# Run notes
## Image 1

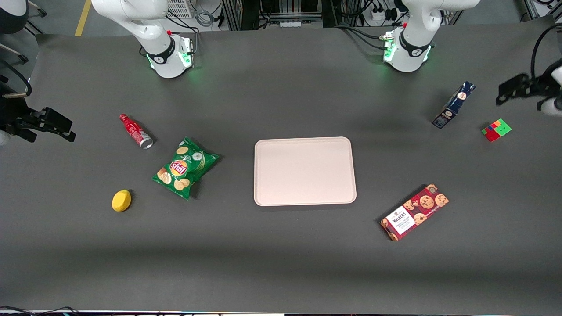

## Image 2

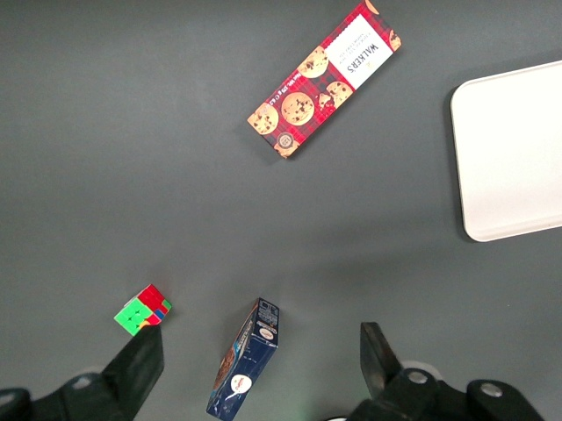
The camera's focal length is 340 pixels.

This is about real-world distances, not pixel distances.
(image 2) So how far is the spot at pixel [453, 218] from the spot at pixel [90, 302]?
56.5 centimetres
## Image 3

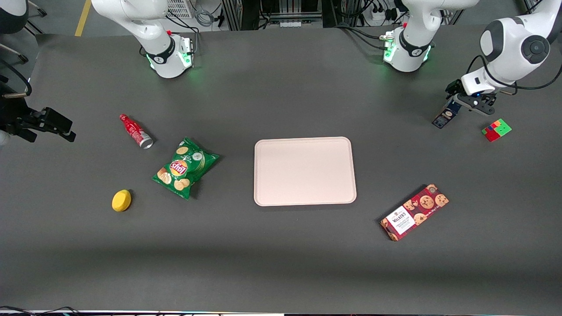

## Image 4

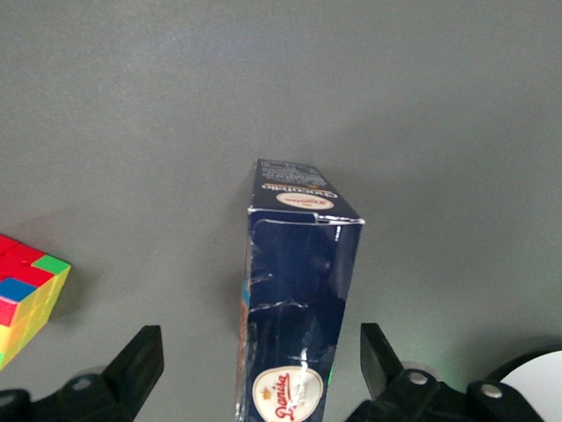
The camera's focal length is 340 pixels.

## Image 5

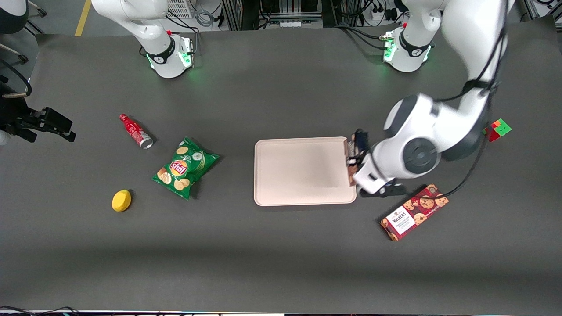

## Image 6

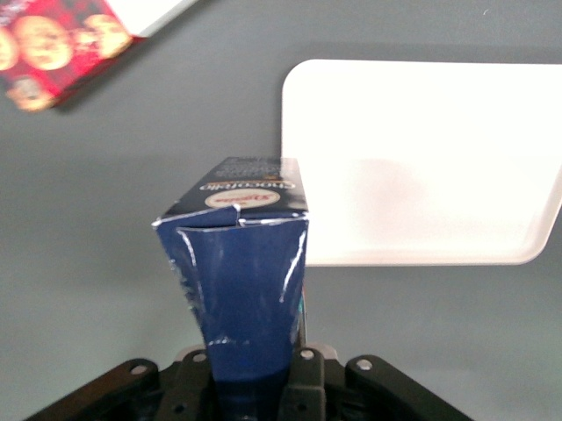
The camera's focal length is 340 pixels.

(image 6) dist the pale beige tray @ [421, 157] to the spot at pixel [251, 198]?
31.5 centimetres
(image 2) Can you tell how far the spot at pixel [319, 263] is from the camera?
51.6 centimetres
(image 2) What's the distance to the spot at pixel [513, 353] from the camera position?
57.1 centimetres
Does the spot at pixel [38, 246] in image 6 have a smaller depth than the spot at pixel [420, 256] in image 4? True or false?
false
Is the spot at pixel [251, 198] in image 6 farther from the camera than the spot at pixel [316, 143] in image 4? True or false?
false
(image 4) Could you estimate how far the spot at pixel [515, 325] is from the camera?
30.7 centimetres
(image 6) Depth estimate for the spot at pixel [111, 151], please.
36.0 centimetres
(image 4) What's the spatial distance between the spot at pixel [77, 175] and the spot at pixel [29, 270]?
7.2 centimetres
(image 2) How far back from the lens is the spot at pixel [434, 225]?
50.6 centimetres
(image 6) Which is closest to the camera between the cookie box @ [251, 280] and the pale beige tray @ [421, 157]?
the cookie box
